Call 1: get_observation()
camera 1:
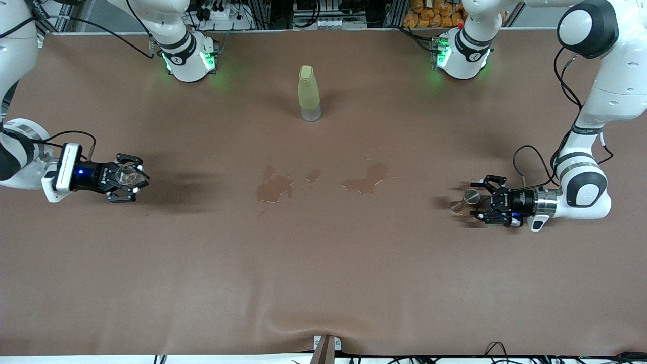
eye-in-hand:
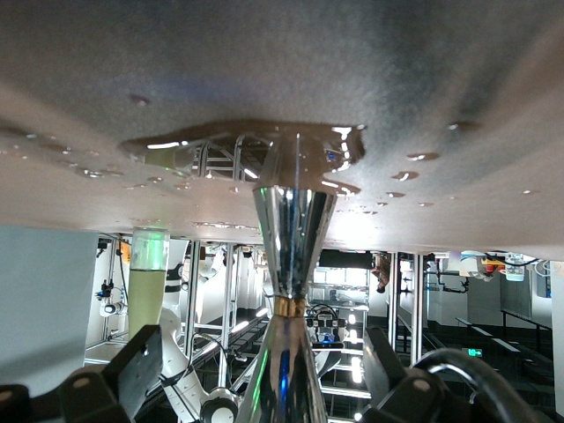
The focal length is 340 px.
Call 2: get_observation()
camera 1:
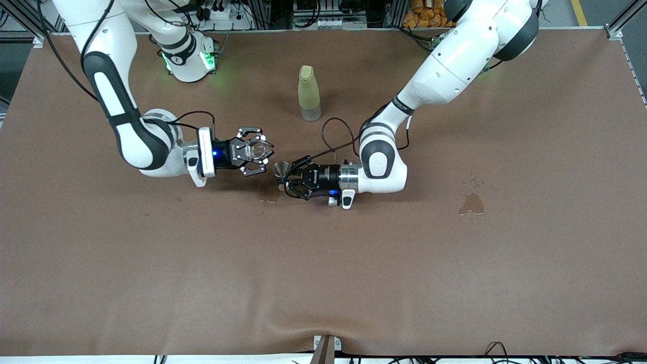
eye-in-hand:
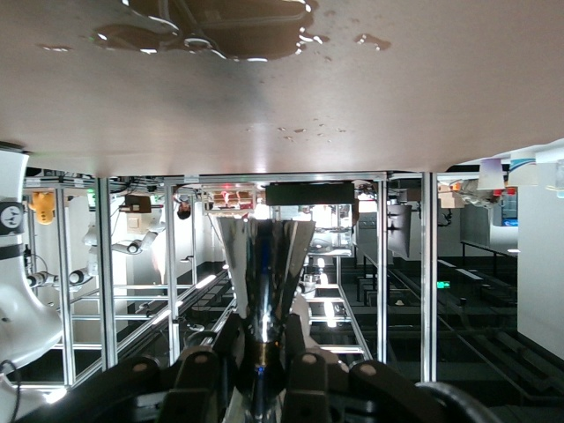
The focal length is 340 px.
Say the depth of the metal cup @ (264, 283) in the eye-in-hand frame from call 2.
12.6 cm
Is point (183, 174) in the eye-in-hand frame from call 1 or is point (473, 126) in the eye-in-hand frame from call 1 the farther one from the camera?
point (183, 174) in the eye-in-hand frame from call 1
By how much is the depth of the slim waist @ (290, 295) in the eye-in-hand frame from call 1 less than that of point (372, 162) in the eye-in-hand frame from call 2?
79.1 cm
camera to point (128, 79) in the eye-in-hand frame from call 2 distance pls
27.4 cm
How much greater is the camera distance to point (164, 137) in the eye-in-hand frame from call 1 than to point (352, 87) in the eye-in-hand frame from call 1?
3.3 cm
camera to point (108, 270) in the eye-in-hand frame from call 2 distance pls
126.5 cm
